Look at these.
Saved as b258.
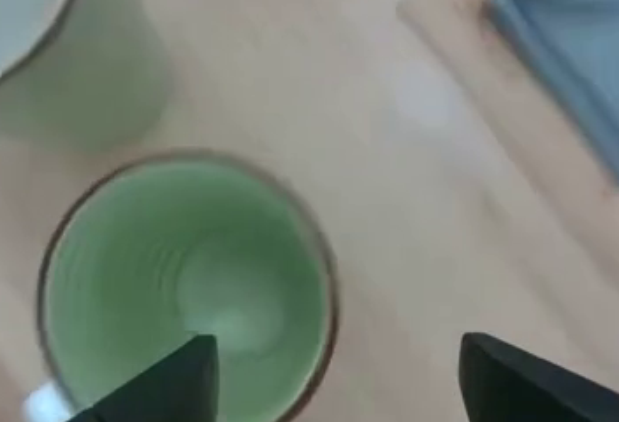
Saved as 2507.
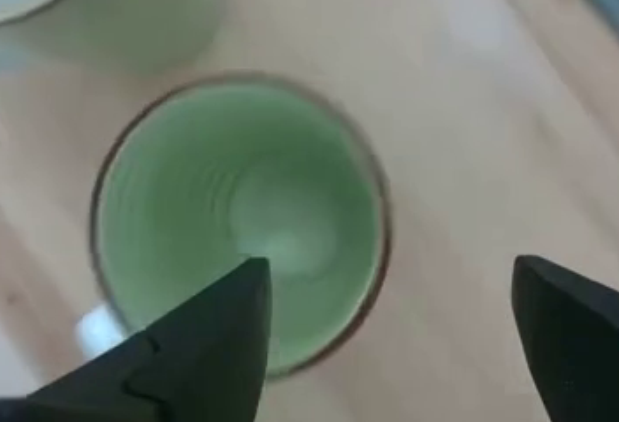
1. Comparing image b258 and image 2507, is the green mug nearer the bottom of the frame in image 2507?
no
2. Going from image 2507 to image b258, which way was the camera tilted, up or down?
up
